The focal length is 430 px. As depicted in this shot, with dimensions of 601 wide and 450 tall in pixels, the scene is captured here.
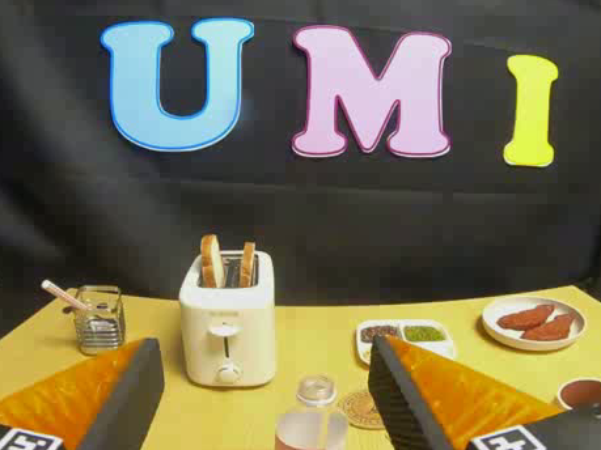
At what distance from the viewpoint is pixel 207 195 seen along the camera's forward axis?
0.854 m

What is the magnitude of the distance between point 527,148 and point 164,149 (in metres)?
0.824

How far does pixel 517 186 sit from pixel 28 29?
3.937 ft

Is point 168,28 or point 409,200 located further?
point 409,200

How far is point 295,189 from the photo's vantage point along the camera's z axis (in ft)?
2.849

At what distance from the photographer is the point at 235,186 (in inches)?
33.67

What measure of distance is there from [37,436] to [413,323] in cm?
72.1

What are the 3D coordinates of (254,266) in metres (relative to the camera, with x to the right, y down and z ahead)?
(-0.069, 0.073, 0.652)

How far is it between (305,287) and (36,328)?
1.843 feet

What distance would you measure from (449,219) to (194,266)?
22.70 inches

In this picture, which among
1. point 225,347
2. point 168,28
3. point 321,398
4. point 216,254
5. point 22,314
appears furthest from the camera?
point 22,314

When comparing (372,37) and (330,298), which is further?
(330,298)

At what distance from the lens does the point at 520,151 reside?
0.909 metres

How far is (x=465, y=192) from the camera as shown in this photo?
2.995 feet

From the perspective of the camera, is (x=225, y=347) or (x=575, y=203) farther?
(x=575, y=203)

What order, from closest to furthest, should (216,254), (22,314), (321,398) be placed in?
1. (321,398)
2. (216,254)
3. (22,314)

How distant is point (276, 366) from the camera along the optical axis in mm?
621

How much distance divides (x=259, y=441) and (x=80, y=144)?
71.4 centimetres

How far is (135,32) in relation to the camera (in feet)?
2.452

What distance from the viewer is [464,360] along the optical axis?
61.4cm

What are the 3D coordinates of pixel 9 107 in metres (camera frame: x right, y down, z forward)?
(-0.626, -0.269, 0.737)

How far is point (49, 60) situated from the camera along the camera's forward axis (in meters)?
0.734

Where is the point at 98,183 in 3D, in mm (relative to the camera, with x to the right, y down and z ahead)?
(-414, -88, 812)
